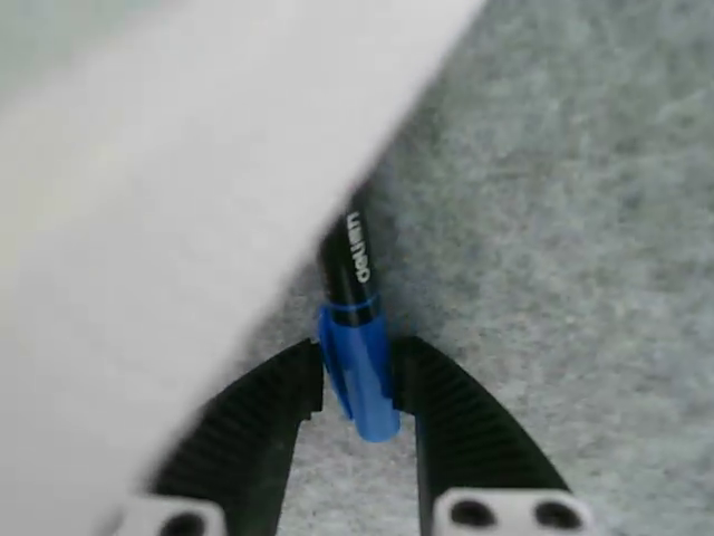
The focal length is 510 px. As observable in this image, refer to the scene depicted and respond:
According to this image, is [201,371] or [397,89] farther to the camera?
[201,371]

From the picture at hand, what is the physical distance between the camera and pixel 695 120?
7.4 centimetres

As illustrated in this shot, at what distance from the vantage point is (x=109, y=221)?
104mm

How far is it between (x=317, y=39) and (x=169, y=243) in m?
0.054

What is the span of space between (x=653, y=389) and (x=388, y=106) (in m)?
0.086

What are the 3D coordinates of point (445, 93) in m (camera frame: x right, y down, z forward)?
(0.014, -0.026, 0.077)

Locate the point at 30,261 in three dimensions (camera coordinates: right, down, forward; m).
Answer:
(-0.072, 0.000, 0.114)

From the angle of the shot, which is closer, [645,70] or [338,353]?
[645,70]

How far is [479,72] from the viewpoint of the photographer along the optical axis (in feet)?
0.244

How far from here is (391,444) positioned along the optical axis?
0.474 feet

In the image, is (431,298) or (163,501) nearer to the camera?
(163,501)

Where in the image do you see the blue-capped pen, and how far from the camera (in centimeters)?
[348,269], 9.5 centimeters

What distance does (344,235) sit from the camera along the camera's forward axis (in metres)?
0.092

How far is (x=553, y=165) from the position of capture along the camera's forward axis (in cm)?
8.2

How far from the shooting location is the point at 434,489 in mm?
79

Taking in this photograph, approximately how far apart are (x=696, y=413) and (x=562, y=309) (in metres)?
0.046

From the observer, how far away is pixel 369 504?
0.557 ft

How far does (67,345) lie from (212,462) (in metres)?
0.068
